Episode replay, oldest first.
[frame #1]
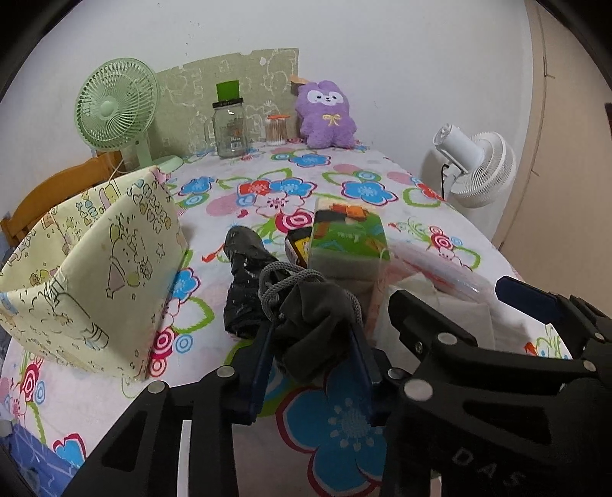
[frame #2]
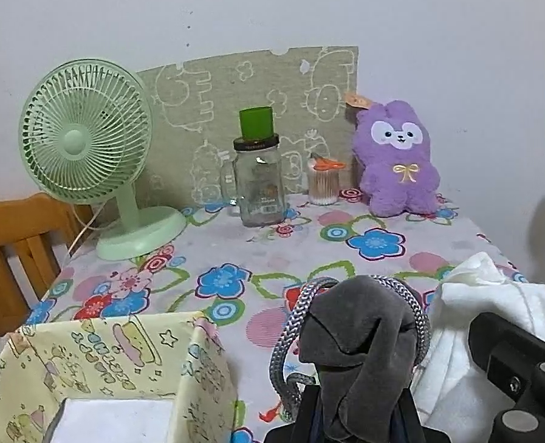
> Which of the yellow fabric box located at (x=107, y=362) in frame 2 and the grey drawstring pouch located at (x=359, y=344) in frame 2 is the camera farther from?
the yellow fabric box
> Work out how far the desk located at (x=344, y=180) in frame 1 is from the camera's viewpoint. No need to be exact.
approx. 352 millimetres
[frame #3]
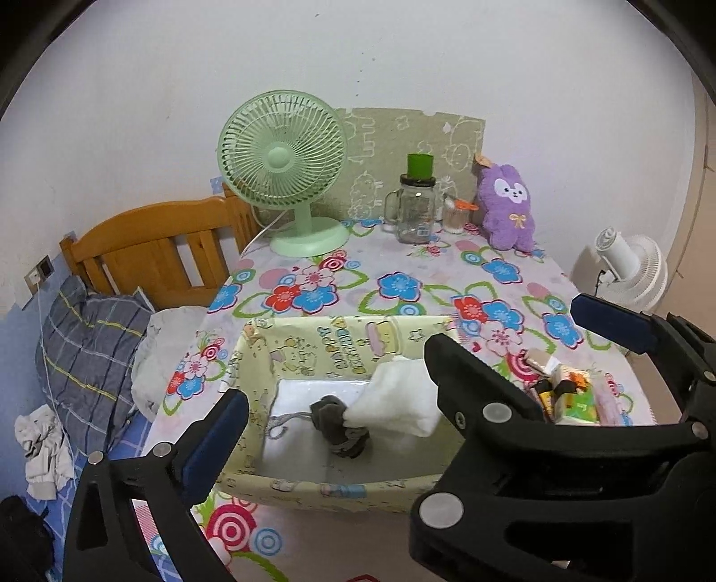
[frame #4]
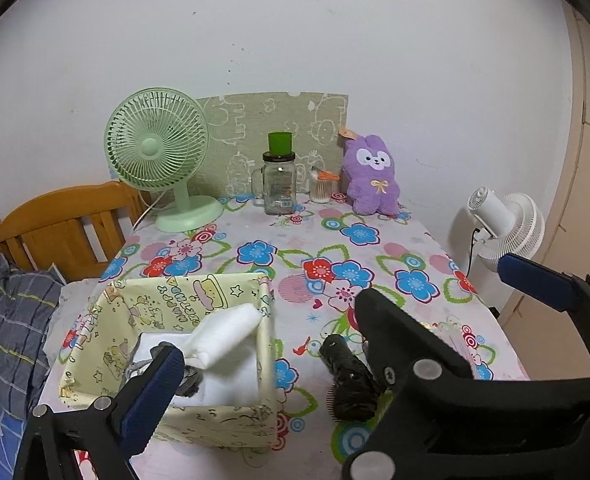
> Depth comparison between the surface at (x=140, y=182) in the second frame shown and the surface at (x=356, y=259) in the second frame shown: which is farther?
the surface at (x=140, y=182) in the second frame shown
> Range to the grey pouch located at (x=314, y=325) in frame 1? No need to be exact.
approx. 112 millimetres
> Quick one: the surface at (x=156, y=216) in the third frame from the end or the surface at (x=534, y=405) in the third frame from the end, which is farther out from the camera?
the surface at (x=156, y=216) in the third frame from the end
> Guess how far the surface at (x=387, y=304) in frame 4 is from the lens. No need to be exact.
approx. 82 millimetres
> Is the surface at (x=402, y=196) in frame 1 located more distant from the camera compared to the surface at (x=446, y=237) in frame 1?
yep
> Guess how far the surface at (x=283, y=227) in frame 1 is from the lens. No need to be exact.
approx. 255 millimetres
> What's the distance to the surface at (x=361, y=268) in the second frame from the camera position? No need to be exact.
approx. 465 millimetres
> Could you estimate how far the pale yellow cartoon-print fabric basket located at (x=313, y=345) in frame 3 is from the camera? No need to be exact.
approx. 264 millimetres
